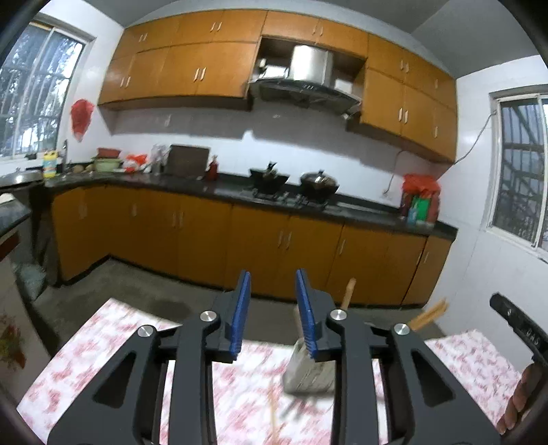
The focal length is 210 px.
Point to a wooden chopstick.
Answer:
[273, 411]

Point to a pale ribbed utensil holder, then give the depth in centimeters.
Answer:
(308,373), 26.5 centimeters

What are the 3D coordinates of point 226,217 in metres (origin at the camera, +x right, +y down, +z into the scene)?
(-0.312, -0.034, 1.404)

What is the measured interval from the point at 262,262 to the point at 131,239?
1109mm

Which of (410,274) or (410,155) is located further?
(410,155)

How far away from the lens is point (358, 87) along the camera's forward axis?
1464 mm

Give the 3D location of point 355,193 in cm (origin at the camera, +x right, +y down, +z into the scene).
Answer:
(78.7, -27.3, 192.2)

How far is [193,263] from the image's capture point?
1502mm

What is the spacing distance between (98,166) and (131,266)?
3.521ft

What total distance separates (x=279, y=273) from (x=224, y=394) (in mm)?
1251

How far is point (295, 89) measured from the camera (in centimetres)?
133.1

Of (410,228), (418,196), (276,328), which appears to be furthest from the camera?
(418,196)

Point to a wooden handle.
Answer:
[349, 293]

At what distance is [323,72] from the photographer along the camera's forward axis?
137.7cm

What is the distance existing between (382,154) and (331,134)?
558 mm

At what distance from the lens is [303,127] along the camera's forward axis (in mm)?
1790

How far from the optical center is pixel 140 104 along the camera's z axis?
155.5cm

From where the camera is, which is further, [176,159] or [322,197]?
[176,159]

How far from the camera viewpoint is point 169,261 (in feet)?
4.940

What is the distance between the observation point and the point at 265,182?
1.532 metres
